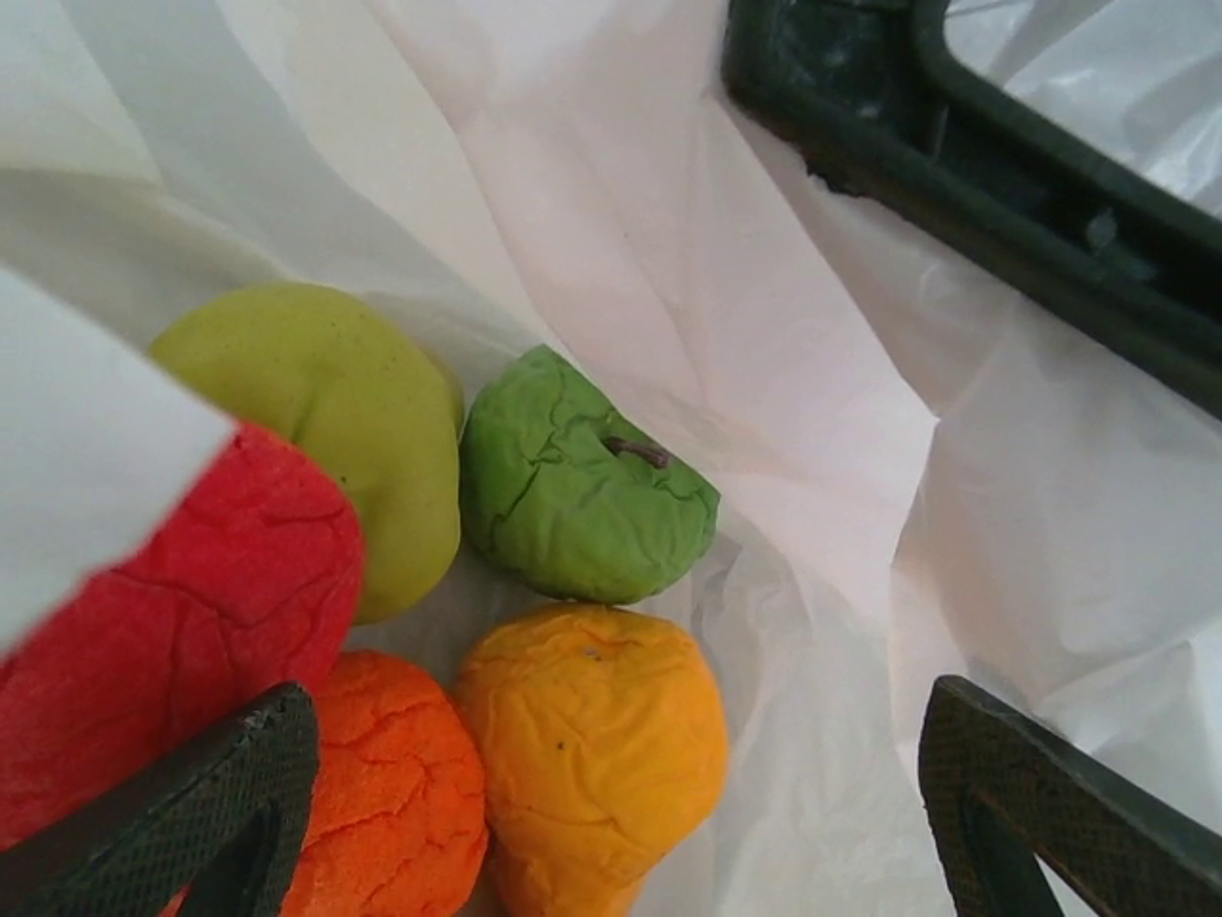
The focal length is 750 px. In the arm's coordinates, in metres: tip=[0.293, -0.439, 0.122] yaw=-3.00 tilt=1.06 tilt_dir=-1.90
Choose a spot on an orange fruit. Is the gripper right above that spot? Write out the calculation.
Orange fruit: pixel (392, 812)
Spot straight below the gripper: (415, 740)
Offset right in the image ≈ -0.004 m
Offset up in the image ≈ -0.013 m
Image right, in the arm's axes = (cos(yaw), sin(yaw)) = (cos(-3.00), sin(-3.00)) = (-0.990, -0.141)
Image up, in the arm's axes = (-sin(yaw), cos(yaw)) = (0.141, -0.990)
Move = offset right × image right + offset up × image up = -0.004 × (-0.990, -0.141) + (-0.013) × (0.141, -0.990) = (0.002, 0.013) m
New position = tip + move = (0.293, -0.439) + (0.002, 0.013) = (0.295, -0.426) m
Distance to move = √(0.002² + 0.013²) = 0.013 m
Lined up (within 0.02 m)? 0.013 < 0.02, so yes
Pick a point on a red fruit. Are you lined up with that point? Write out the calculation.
Red fruit: pixel (172, 631)
Spot straight below the gripper: (415, 740)
Offset right in the image ≈ -0.049 m
Offset up in the image ≈ 0.009 m
Image right, in the arm's axes = (cos(yaw), sin(yaw)) = (cos(-3.00), sin(-3.00)) = (-0.990, -0.141)
Image up, in the arm's axes = (-sin(yaw), cos(yaw)) = (0.141, -0.990)
Move = offset right × image right + offset up × image up = -0.049 × (-0.990, -0.141) + 0.009 × (0.141, -0.990) = (0.050, -0.002) m
New position = tip + move = (0.293, -0.439) + (0.050, -0.002) = (0.343, -0.441) m
Distance to move = √(0.050² + (-0.002)²) = 0.050 m
Lined up (within 0.02 m)? 0.050 ≥ 0.02, so no
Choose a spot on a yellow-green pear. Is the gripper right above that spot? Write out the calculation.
Yellow-green pear: pixel (335, 411)
Spot straight below the gripper: (415, 740)
Offset right in the image ≈ -0.026 m
Offset up in the image ≈ 0.057 m
Image right, in the arm's axes = (cos(yaw), sin(yaw)) = (cos(-3.00), sin(-3.00)) = (-0.990, -0.141)
Image up, in the arm's axes = (-sin(yaw), cos(yaw)) = (0.141, -0.990)
Move = offset right × image right + offset up × image up = -0.026 × (-0.990, -0.141) + 0.057 × (0.141, -0.990) = (0.034, -0.053) m
New position = tip + move = (0.293, -0.439) + (0.034, -0.053) = (0.327, -0.492) m
Distance to move = √(0.034² + (-0.053)²) = 0.063 m
Lined up (within 0.02 m)? 0.063 ≥ 0.02, so no
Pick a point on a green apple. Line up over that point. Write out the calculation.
Green apple: pixel (573, 497)
Spot straight below the gripper: (415, 740)
Offset right in the image ≈ 0.032 m
Offset up in the image ≈ 0.054 m
Image right, in the arm's axes = (cos(yaw), sin(yaw)) = (cos(-3.00), sin(-3.00)) = (-0.990, -0.141)
Image up, in the arm's axes = (-sin(yaw), cos(yaw)) = (0.141, -0.990)
Move = offset right × image right + offset up × image up = 0.032 × (-0.990, -0.141) + 0.054 × (0.141, -0.990) = (-0.024, -0.058) m
New position = tip + move = (0.293, -0.439) + (-0.024, -0.058) = (0.269, -0.497) m
Distance to move = √((-0.024)² + (-0.058)²) = 0.063 m
Lined up already (within 0.02 m)? 0.063 ≥ 0.02, so no
